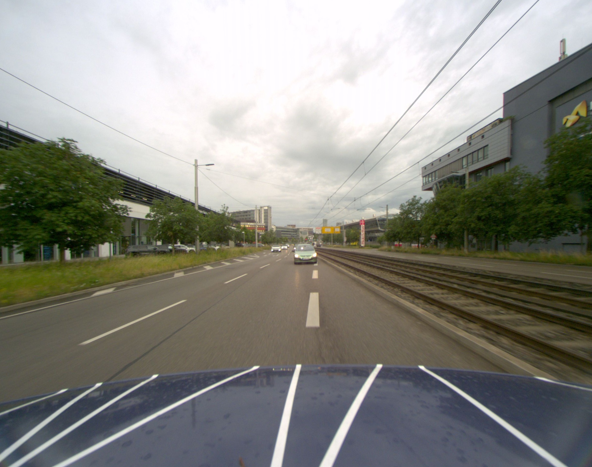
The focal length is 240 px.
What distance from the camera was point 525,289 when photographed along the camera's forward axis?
8.08m

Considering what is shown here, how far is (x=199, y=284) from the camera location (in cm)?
1055

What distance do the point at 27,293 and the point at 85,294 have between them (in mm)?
1391

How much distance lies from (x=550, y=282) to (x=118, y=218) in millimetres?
20844

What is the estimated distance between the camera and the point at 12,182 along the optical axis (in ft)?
36.5

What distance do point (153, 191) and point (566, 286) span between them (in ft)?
190

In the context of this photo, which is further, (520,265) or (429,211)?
(429,211)

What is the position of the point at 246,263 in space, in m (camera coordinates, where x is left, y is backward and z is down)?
(4.39, -21.29, 2.74)

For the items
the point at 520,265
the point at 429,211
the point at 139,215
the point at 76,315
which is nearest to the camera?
the point at 76,315

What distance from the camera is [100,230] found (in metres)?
15.6

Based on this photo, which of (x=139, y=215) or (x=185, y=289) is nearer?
(x=185, y=289)

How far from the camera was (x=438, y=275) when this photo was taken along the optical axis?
36.1ft

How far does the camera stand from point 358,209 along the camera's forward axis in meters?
29.5

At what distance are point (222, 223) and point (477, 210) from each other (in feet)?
101

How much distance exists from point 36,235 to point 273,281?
1066 cm

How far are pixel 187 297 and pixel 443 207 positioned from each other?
38124 mm

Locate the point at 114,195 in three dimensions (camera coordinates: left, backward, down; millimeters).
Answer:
(10476, -14104, -2184)

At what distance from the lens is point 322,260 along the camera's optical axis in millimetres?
20796

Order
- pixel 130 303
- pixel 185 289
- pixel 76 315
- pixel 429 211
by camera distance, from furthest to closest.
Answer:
pixel 429 211 → pixel 185 289 → pixel 130 303 → pixel 76 315

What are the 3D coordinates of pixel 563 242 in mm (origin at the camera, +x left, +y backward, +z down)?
(-34397, -30177, 1227)

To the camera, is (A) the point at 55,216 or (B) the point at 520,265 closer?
(A) the point at 55,216

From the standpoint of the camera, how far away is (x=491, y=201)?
26208 millimetres

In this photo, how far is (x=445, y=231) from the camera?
3742cm
